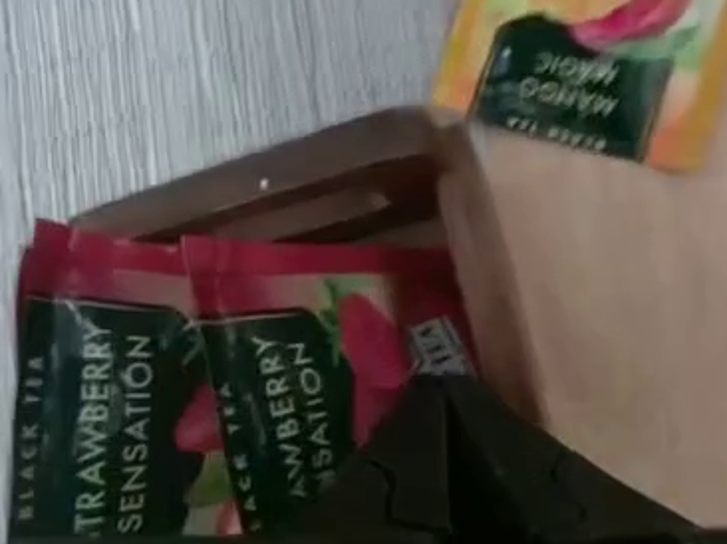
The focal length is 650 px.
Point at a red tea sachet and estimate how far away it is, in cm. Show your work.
Position in the image: (330, 318)
Opposite edges: (214, 385), (473, 368)
Size in the image = √((473 - 214)² + (385 - 368)²) = 260 px
Actual size ≈ 4.6 cm
Depth = focal length · actual size / size in the image = 650 · 4.6 / 260 = 11.5 cm
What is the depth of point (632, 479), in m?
0.149
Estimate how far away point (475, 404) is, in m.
0.090
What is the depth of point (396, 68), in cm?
16.9
